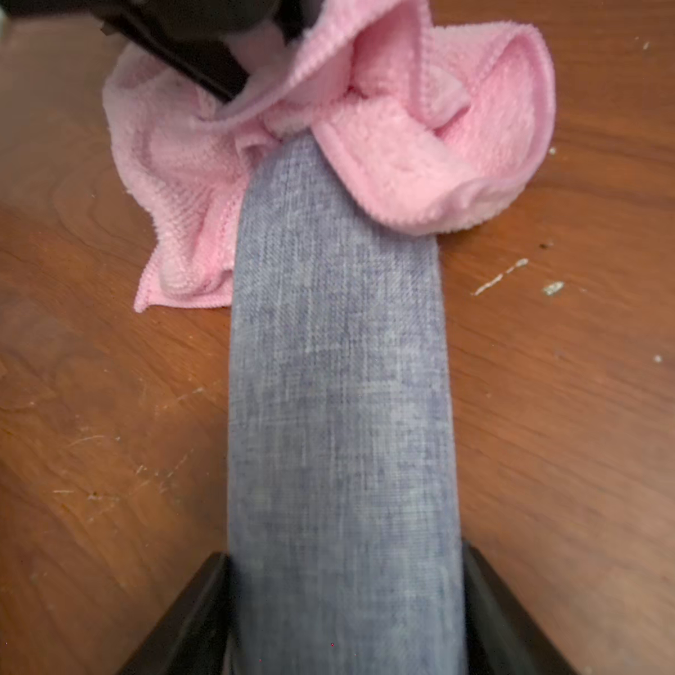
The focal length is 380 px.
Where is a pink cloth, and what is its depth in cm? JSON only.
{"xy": [427, 108], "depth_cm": 9.5}
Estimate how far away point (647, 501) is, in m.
0.09
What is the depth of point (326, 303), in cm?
9.3
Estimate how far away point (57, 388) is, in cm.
16.9
